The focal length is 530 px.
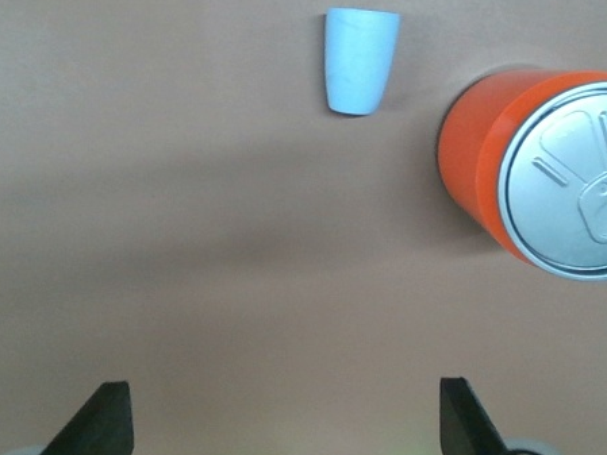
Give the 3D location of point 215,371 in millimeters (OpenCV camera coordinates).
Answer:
(-117, 193, 718)

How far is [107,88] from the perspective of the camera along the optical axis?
609mm

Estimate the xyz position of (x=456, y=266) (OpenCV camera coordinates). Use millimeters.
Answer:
(192, 49, 653)

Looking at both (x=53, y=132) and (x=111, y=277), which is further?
(x=111, y=277)

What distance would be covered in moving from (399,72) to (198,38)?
23.3cm

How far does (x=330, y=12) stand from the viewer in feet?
1.713

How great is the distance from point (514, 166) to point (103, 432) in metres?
0.369

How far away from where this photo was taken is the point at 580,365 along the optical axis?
68.4 centimetres

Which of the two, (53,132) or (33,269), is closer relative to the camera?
(53,132)

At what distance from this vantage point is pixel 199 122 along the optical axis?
616 millimetres

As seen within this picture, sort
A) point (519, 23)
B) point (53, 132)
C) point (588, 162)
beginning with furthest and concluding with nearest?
1. point (53, 132)
2. point (519, 23)
3. point (588, 162)

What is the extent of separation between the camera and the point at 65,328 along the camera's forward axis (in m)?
0.710

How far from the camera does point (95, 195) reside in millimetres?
651

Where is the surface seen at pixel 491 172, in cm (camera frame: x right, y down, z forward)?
(15.8, -4.7, 43.2)

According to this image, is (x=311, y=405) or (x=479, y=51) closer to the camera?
(x=479, y=51)

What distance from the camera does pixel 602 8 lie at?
55.0cm

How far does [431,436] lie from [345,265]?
0.281 m

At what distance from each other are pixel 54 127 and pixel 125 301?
235mm

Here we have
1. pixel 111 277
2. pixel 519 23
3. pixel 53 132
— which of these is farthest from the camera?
pixel 111 277

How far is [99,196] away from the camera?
651 millimetres

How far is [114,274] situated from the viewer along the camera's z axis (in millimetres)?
683

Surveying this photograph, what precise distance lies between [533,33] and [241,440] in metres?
0.647

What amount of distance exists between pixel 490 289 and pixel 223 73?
42.1 cm
